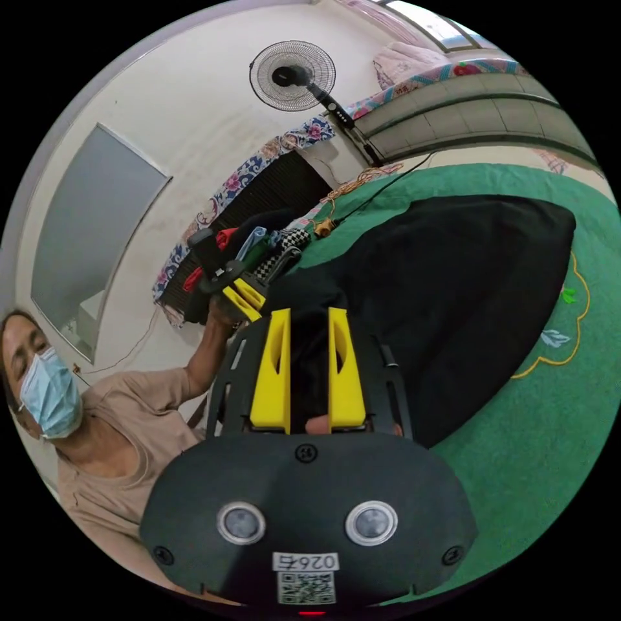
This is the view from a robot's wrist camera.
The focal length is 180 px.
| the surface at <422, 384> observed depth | 0.205 m |
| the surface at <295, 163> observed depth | 1.136 m |
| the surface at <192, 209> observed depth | 1.157 m |
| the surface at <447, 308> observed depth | 0.221 m |
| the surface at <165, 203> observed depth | 1.051 m |
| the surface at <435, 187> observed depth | 0.388 m |
